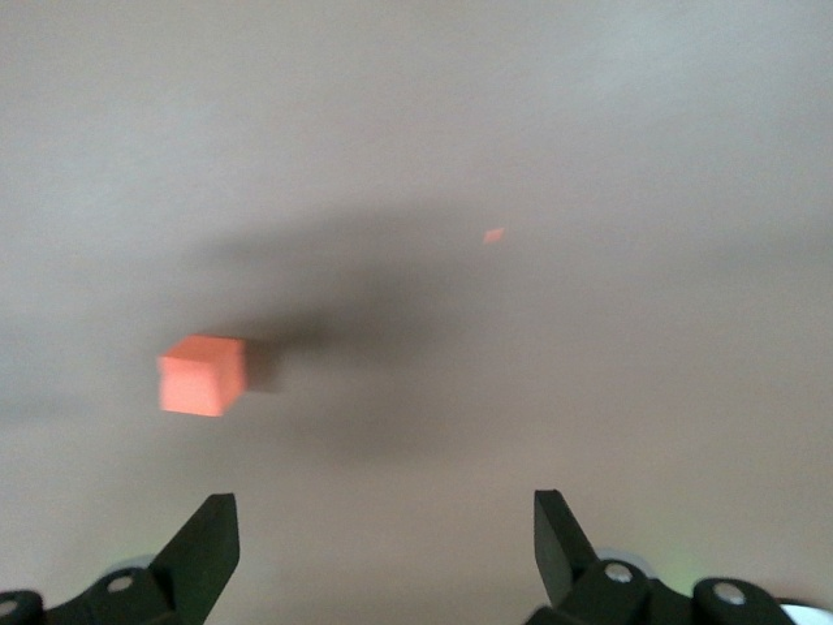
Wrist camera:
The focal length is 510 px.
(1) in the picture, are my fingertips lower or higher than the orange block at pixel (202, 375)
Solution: lower
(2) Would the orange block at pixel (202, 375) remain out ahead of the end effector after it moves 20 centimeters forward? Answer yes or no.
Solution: yes
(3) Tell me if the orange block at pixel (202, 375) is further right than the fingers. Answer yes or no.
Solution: no
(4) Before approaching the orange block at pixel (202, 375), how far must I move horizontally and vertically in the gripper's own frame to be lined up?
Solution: left 20.1 centimeters; down 3.9 centimeters
